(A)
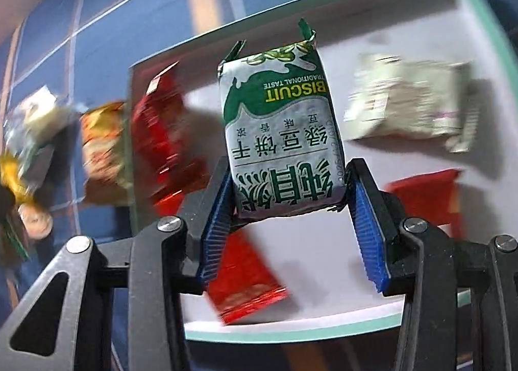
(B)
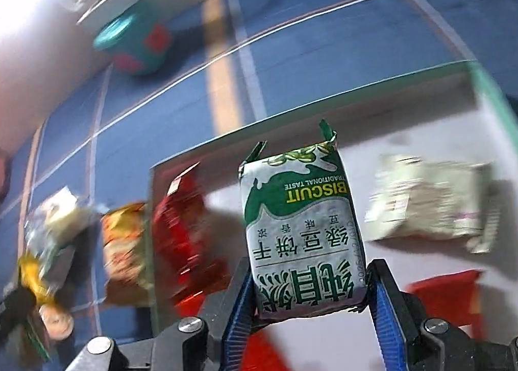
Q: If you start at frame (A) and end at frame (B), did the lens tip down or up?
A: up
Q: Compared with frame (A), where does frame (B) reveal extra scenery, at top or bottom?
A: top
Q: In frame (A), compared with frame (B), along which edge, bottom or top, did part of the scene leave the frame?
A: top
